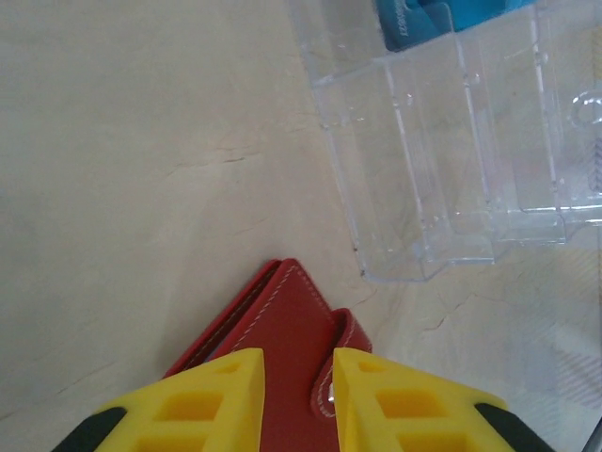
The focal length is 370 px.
Measured point to point, the card holder located at <287, 325> and the surface at <138, 238> are 61 mm apart.
A straight line from the surface at <298, 321> to the blue credit card located at <442, 21> would be 133 mm long.
The distance between the lens and the surface at <148, 209> is 119 mm.
